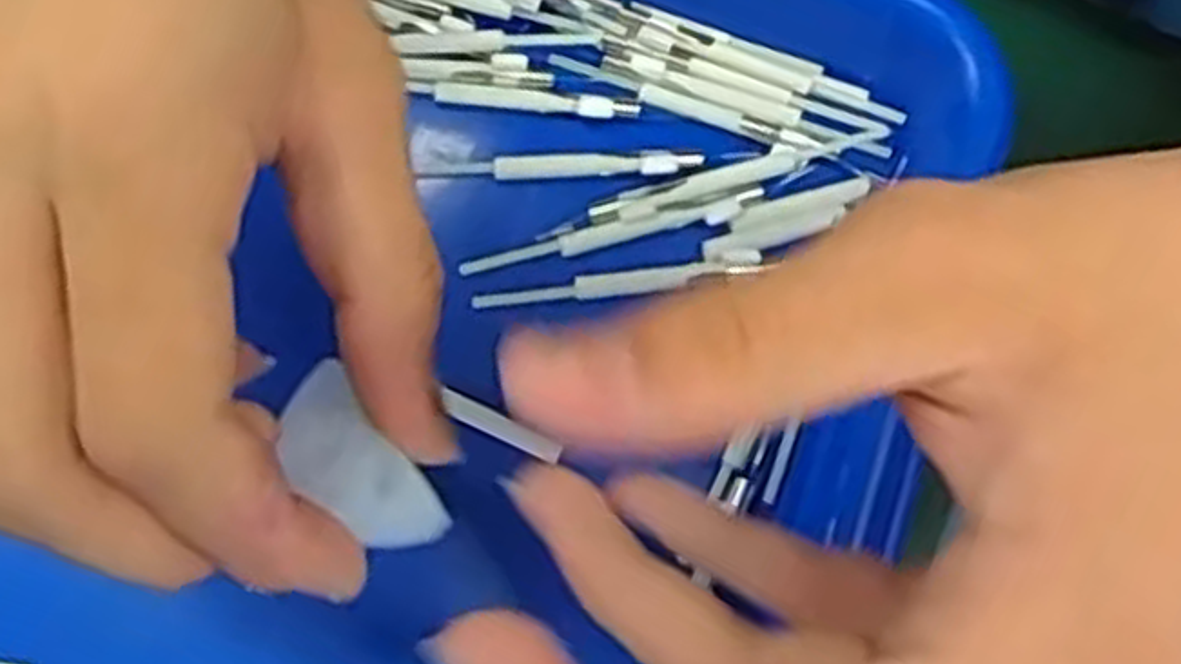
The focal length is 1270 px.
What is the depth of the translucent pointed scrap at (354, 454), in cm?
21.2
